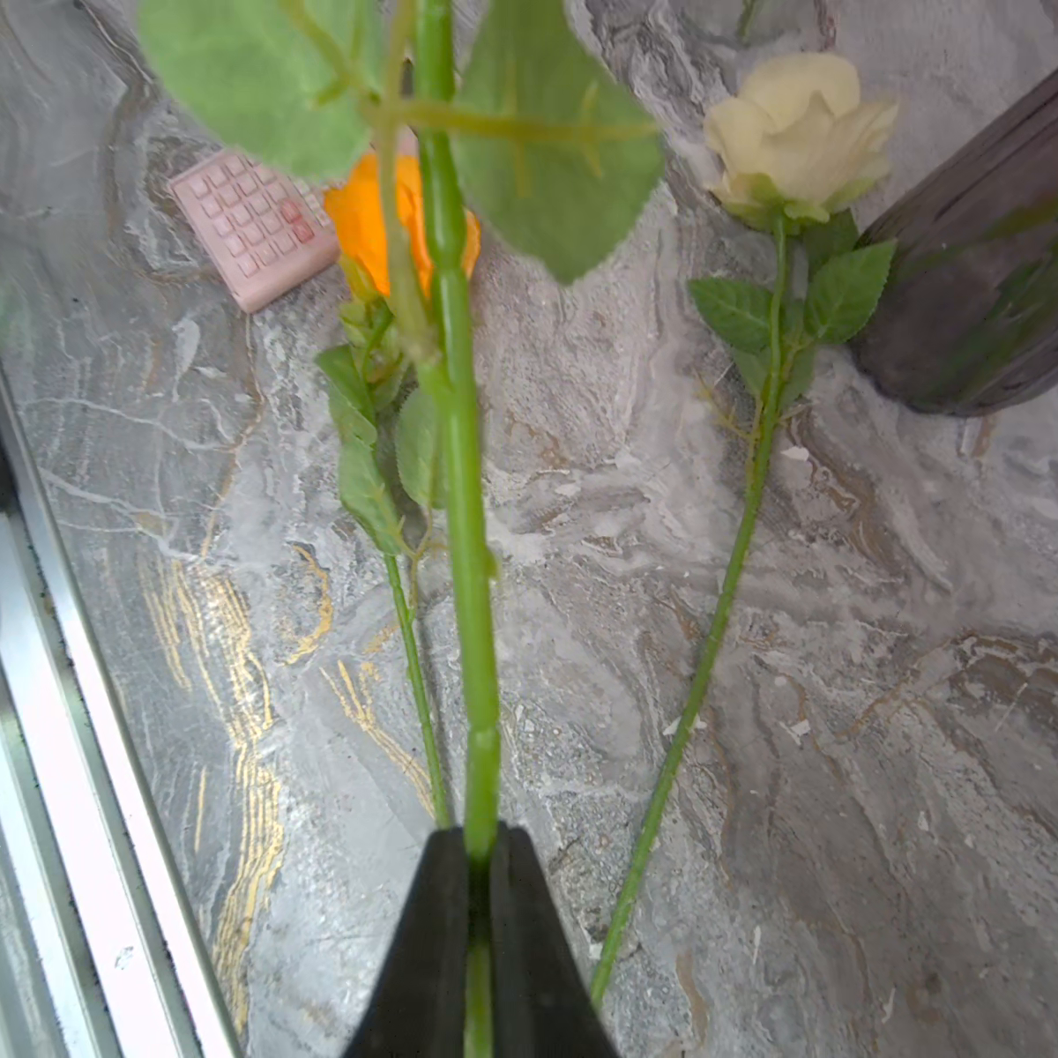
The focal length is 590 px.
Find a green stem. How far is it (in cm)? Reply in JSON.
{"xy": [778, 368], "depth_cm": 28.6}
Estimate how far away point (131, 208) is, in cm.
32.2
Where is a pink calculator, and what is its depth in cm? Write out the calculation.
Location: (261, 222)
Endpoints: (220, 151), (298, 284)
Size in the image = sqrt((298 - 220)**2 + (284 - 151)**2) = 154 px
Real size ~ 8.1 cm
Distance from the camera = focal length * real size / size in the image = 590 * 8.1 / 154 = 31.0 cm
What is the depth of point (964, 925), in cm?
24.6
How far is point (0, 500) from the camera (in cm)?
28.3
